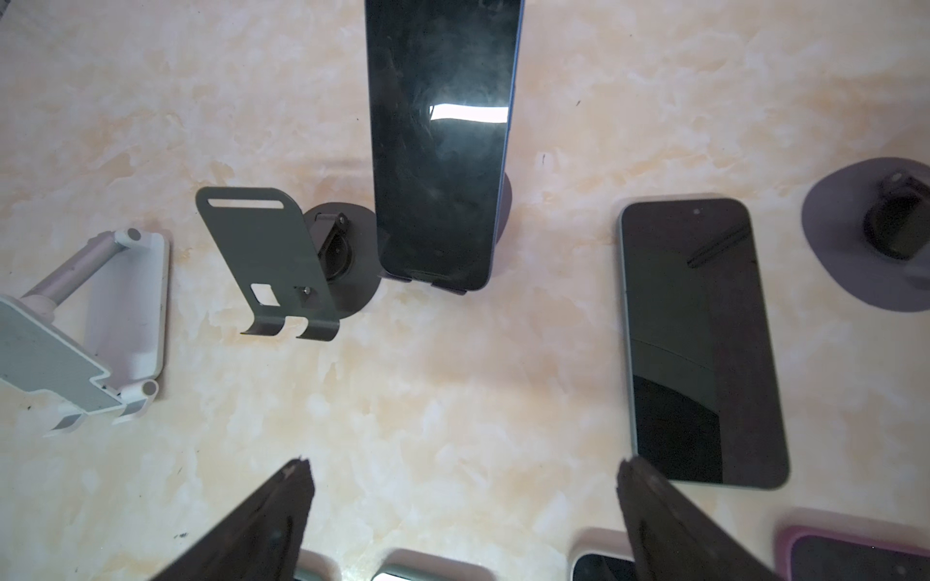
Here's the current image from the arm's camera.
How far is the dark stand at pixel 324,283 from the fingertips, broken down into sideways, up-down and forward-back?
Answer:
0.075 meters left, then 0.009 meters up, then 0.104 meters forward
Measure the sideways offset of the phone at pixel 705,406 from the jaws.
Answer:
0.129 meters right
What's the approach-axis offset to the phone at pixel 705,406 from the fingertips?
Answer:
about 0.064 meters
